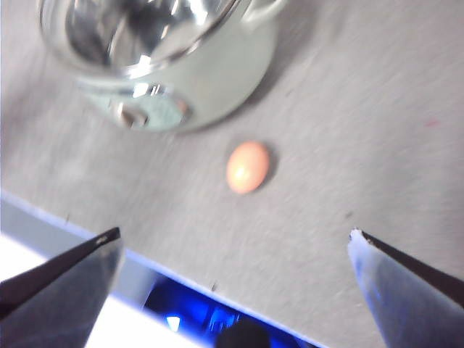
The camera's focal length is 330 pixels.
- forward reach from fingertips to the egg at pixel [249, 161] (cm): 22
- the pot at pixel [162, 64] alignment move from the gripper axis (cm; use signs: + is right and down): [-7, -6]
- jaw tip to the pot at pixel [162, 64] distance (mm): 210
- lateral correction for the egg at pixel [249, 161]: right
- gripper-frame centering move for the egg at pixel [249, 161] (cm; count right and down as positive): [1, 4]
